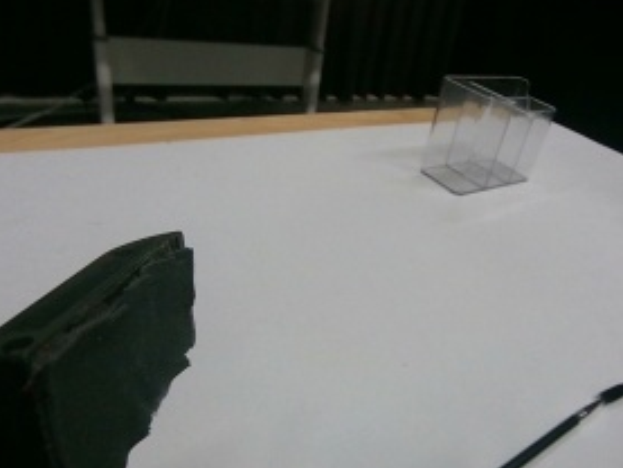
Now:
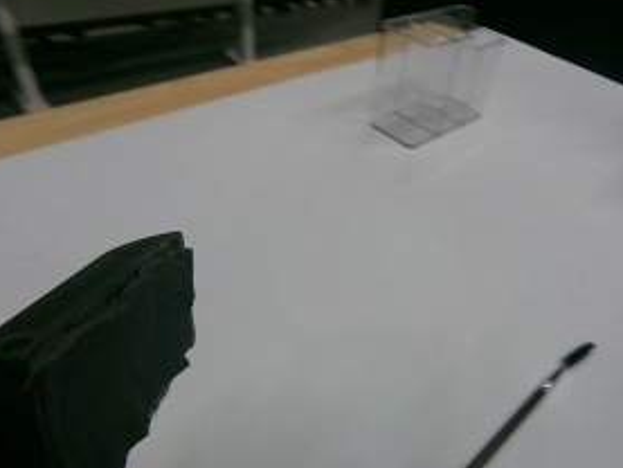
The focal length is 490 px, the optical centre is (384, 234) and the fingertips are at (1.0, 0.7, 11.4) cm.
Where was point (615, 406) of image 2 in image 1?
out of view
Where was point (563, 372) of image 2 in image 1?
[599, 407]
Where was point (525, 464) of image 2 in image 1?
out of view
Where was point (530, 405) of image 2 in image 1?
[561, 431]
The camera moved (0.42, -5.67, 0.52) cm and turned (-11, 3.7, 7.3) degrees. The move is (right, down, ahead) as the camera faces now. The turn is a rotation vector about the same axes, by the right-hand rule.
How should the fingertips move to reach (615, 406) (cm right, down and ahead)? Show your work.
In image 1: out of view, so can't triangulate
Estimated depth ≈ 28.8 cm
Right of the camera ≈ 13.7 cm
Down from the camera ≈ 10.2 cm
Offset = (right, down, depth) - fingertips = (13.7, 10.2, 28.8) - (1.0, 0.7, 11.4) = (12.7, 9.5, 17.4) cm
If I closed now, would that point be between the fingertips? no
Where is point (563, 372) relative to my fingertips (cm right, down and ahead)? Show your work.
In image 1: (599, 407)
Lens distortion: small
Without the rotation = (599, 407) rotated by (11, -3.7, -7.3) degrees = (567, 280)
Parallax in y = 280 - 372 = -92 px
Pixels from centre = 280 - 234 = 46 px
Depth = (focal length * move down - pixels from centre * move ahead) / parallax = (490 * (-5.67) - 46 * 0.52) / (-92) = (-2778.3 - 23.92) / (-92) = -2802.22 / (-92) = 30.5 cm
Right of the camera = (x - centre x) * depth / focal length = (563 - 384) * 30.5 / 490 = 11.1 cm
Down from the camera = (y - centre y) * depth / focal length = (372 - 234) * 30.5 / 490 = 8.6 cm
Offset = (right, down, depth) - fingertips = (11.1, 8.6, 30.5) - (1.0, 0.7, 11.4) = (10.1, 7.9, 19.1) cm
If I closed now, would that point be between the fingertips? no
